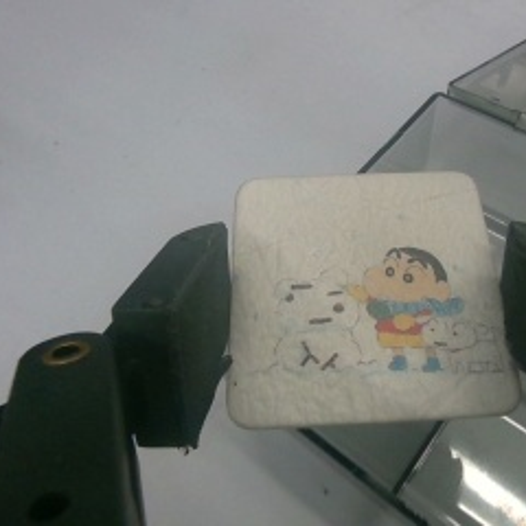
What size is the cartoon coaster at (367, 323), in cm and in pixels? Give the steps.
Actual span ≈ 5.0 cm
Edges: (233, 304), (498, 293)
Span in pixels = √((498 - 233)² + (304 - 293)²) = 265 px
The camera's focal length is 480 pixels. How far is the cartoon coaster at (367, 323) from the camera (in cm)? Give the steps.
Distance = focal length · actual span / span in pixels = 480 · 5.0 / 265 = 9.1 cm
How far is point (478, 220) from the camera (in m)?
0.10
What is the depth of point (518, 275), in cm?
8.6
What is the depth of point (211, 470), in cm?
15.0
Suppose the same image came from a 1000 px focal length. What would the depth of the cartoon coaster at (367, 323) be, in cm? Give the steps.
Distance = focal length · actual span / span in pixels = 1000 · 5.0 / 265 = 18.9 cm
